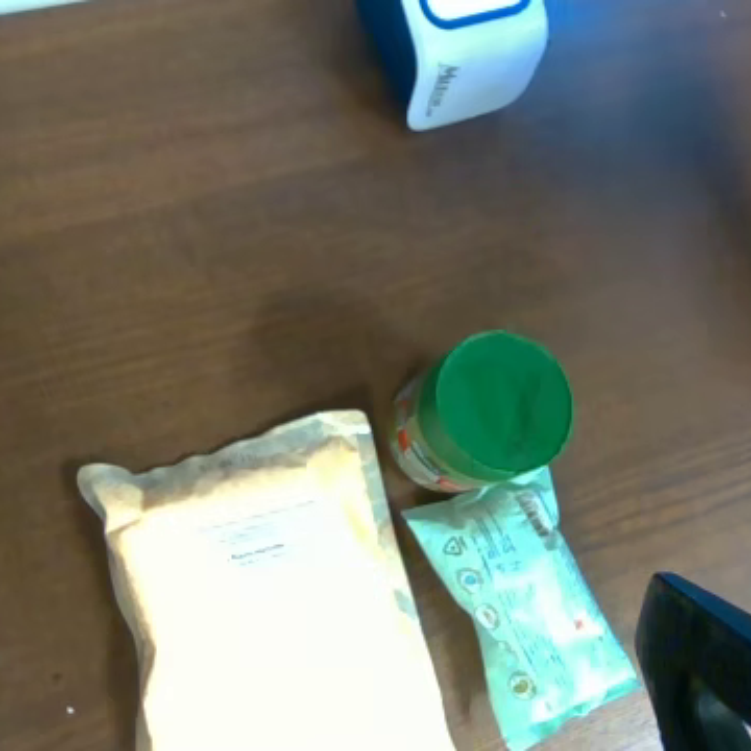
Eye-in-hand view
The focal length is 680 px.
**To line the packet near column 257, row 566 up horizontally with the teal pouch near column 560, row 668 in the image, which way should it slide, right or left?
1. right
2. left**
1. right

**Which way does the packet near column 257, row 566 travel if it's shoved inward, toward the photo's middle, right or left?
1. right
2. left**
1. right

